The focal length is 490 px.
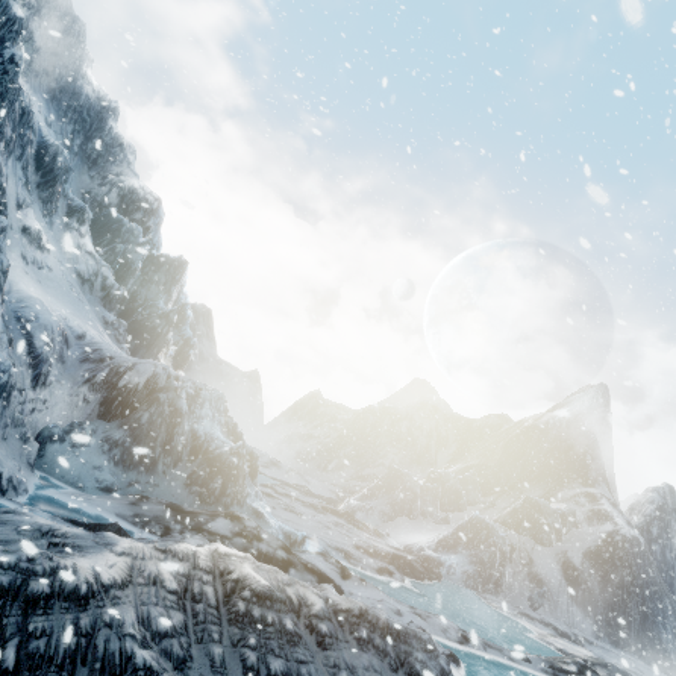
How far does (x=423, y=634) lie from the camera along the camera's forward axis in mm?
10881

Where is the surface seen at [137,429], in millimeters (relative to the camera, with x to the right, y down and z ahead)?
(-7980, 3759, 20235)

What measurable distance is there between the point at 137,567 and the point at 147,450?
12.5 meters

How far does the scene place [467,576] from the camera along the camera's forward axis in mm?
39261

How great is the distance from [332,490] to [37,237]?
59877 millimetres

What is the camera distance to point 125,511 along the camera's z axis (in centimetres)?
1610

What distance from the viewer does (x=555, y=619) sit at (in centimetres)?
3801

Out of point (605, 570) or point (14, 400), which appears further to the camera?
point (605, 570)

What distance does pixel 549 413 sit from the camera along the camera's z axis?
7475 cm

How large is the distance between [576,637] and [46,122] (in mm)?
52465

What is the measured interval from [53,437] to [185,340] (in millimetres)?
24671

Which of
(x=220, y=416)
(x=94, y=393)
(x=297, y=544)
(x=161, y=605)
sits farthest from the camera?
(x=220, y=416)

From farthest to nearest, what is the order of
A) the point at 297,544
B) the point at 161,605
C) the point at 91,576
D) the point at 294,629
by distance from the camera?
the point at 297,544, the point at 294,629, the point at 161,605, the point at 91,576

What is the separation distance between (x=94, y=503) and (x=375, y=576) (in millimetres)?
15269

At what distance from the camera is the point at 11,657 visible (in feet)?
18.7

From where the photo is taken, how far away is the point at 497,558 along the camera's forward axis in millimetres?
41372

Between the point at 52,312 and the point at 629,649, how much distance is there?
48232 millimetres

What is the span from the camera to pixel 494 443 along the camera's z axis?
70.6 m

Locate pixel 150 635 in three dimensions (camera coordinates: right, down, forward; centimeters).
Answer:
(-273, 443, 731)

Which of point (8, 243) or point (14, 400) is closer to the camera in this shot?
point (14, 400)

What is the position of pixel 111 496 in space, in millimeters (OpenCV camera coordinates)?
(-7782, 5565, 17464)

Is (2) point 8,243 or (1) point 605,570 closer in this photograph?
(2) point 8,243

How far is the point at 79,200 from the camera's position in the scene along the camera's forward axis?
34721 mm
